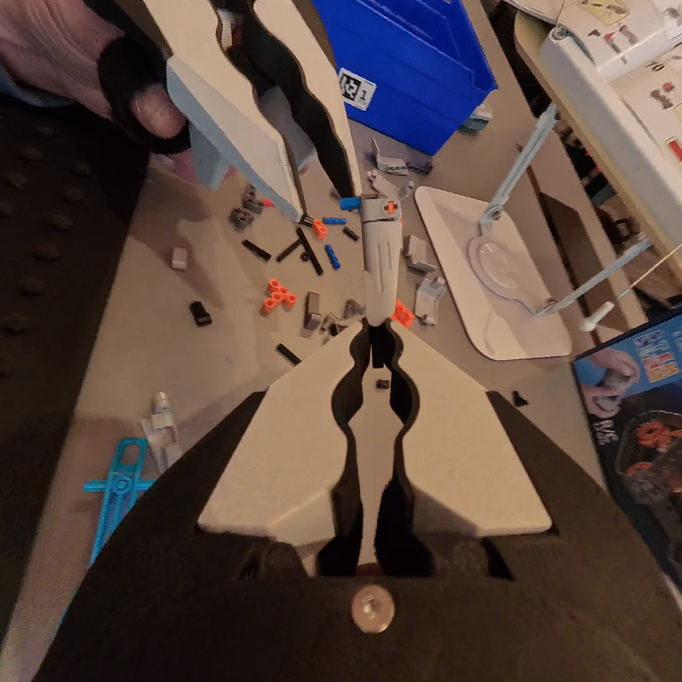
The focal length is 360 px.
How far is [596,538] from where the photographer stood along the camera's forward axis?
5.6 cm

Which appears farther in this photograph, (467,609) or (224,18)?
(224,18)

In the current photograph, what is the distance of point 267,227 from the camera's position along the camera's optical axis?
0.306m

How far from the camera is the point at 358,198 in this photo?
0.149 m

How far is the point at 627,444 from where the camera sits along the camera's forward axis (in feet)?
1.026

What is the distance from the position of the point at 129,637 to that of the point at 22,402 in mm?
164

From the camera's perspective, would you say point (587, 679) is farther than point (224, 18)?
No

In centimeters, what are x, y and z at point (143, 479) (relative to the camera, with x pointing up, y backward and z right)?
(-6.6, -18.1, -9.2)

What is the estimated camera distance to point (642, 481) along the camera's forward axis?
0.294 m

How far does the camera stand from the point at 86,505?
179 mm

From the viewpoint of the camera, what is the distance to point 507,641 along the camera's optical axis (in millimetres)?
43

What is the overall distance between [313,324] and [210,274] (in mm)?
78

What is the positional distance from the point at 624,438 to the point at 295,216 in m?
0.365

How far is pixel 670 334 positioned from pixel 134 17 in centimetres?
42.4

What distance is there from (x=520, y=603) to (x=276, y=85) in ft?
0.696

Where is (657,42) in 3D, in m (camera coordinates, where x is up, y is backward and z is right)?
(0.217, -0.252, 0.232)

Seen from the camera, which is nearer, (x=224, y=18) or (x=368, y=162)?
(x=224, y=18)

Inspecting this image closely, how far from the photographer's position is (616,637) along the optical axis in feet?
0.145

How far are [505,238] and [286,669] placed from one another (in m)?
0.491

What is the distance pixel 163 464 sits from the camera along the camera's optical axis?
0.649 ft

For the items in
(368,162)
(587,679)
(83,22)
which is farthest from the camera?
(368,162)

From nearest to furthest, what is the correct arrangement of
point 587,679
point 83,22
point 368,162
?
point 587,679 < point 83,22 < point 368,162

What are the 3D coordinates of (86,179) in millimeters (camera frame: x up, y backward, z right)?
(96, -239, -150)
